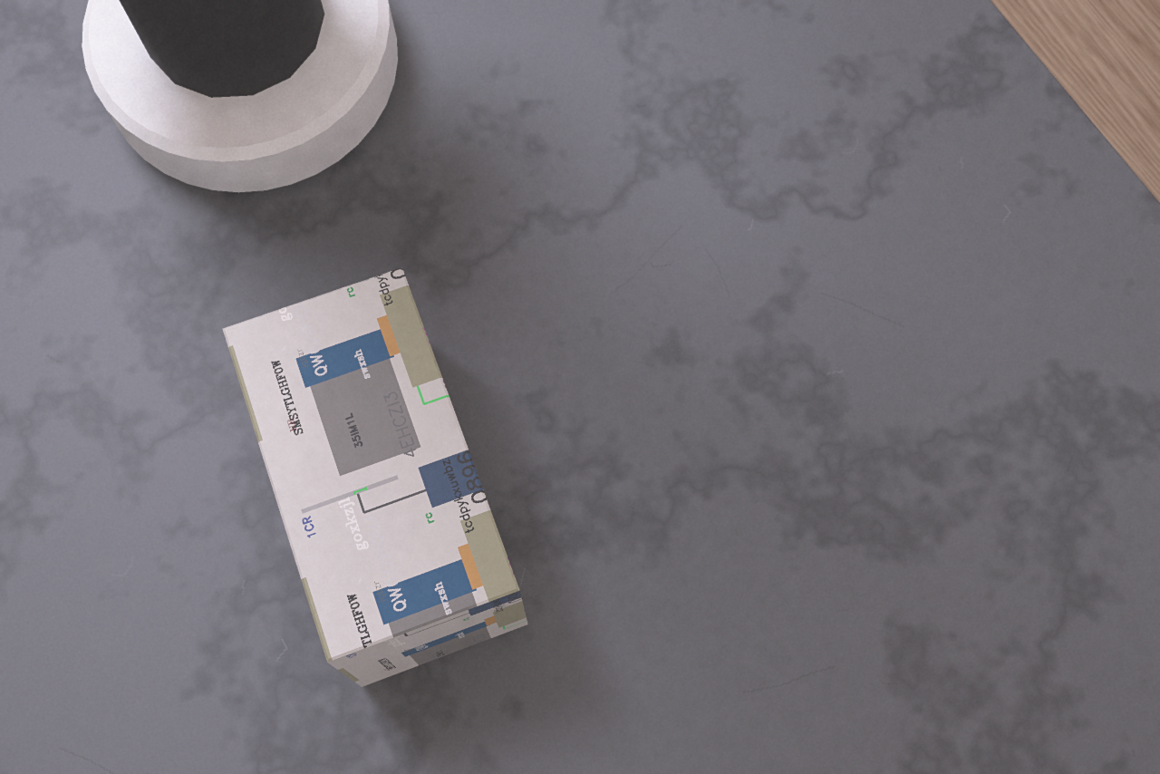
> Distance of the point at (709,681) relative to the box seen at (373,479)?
151 mm
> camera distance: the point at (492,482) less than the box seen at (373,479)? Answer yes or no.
no
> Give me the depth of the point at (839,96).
589 mm
